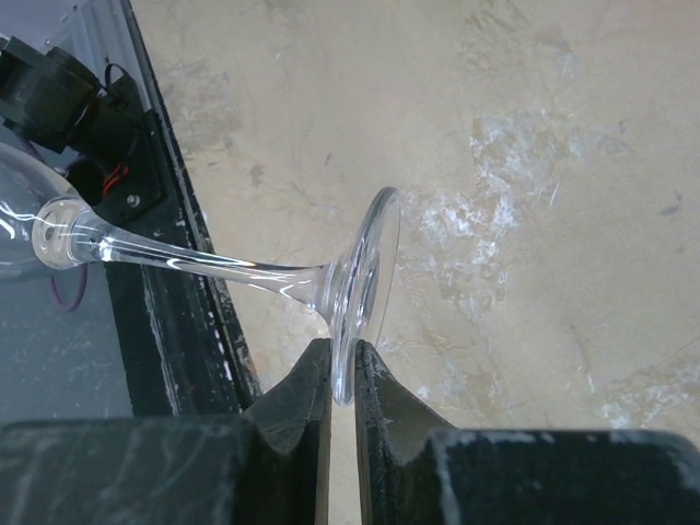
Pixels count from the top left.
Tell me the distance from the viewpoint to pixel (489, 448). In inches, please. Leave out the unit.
1.3
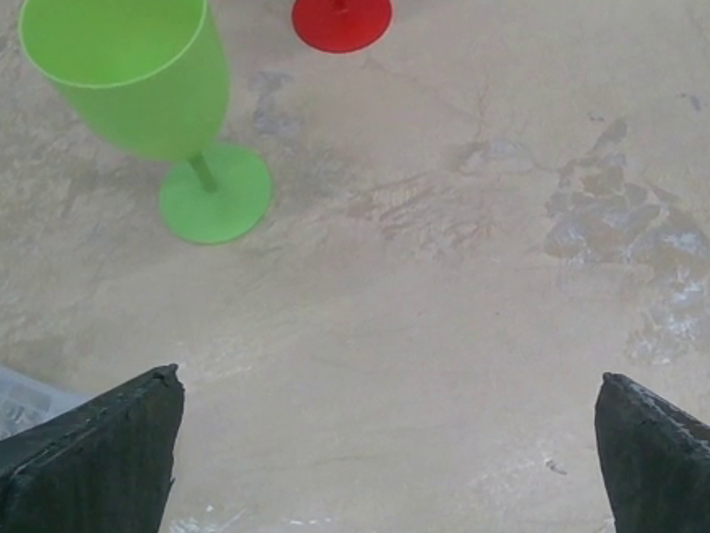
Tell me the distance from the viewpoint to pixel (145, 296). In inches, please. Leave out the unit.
17.7
